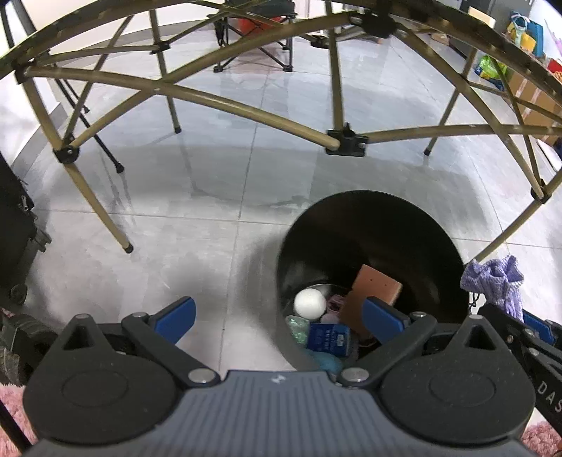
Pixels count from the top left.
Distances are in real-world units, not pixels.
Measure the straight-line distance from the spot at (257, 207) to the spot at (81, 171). About 62.4cm
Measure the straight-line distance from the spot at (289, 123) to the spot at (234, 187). About 40.4cm
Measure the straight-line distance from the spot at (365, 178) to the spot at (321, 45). About 36.8cm
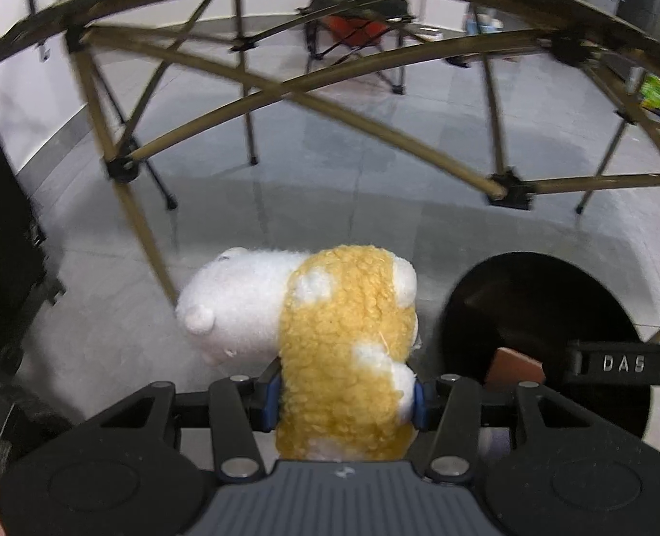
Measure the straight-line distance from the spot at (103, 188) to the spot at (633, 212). About 149.4cm
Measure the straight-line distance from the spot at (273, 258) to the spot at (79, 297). About 64.1cm
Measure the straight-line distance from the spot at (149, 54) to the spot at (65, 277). About 60.4cm
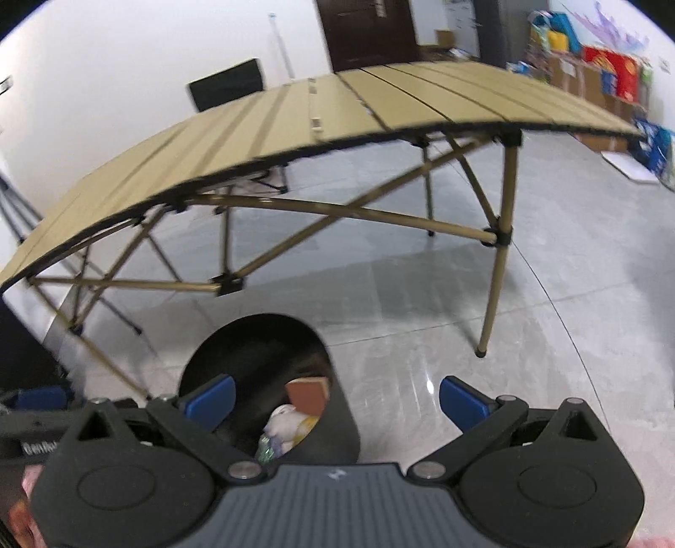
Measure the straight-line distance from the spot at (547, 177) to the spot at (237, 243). About 128.6cm
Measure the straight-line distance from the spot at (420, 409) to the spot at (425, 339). About 16.6cm
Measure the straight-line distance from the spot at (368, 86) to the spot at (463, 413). About 47.4cm
